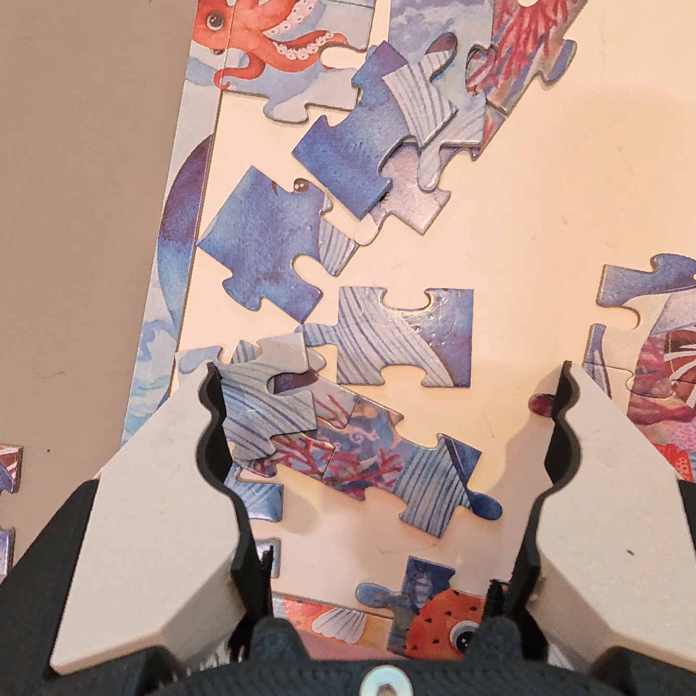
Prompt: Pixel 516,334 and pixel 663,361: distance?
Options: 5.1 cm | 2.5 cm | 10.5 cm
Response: 5.1 cm

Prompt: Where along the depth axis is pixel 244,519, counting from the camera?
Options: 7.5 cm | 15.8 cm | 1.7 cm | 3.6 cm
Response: 7.5 cm

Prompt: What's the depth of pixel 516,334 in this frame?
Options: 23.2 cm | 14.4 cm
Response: 14.4 cm

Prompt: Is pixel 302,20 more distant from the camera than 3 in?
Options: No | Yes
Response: Yes

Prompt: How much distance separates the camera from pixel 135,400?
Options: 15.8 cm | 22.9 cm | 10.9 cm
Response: 15.8 cm

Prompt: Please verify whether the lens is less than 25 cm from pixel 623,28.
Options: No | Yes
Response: Yes

